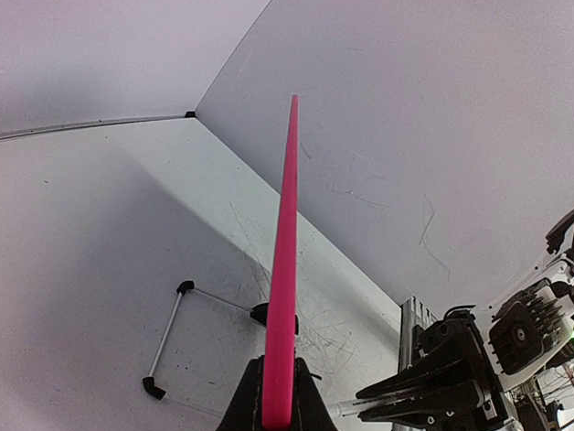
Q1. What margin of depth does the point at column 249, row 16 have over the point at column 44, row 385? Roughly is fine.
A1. The point at column 249, row 16 is farther by 448 mm.

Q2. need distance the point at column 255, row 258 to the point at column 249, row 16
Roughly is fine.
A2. Roughly 556 mm.

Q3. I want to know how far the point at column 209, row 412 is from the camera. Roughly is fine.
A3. 270 mm, roughly.

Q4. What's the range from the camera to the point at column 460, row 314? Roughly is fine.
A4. The camera is 212 mm from the point at column 460, row 314.

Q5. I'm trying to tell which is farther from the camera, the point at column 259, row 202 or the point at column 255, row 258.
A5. It would be the point at column 259, row 202.

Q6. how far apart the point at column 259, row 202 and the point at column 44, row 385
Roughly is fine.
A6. 515 mm

